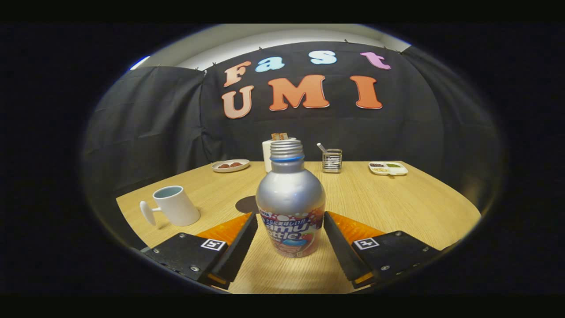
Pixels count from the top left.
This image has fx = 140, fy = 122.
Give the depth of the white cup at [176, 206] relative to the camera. 224 mm
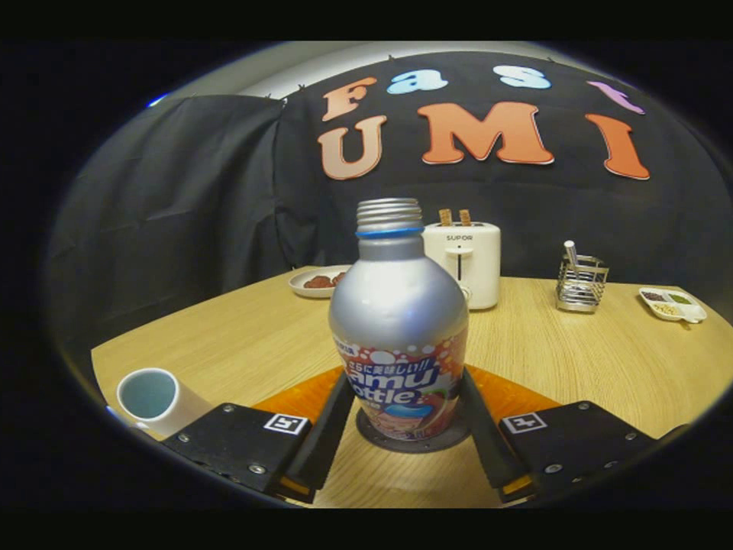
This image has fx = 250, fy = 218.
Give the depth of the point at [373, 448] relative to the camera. 144 mm
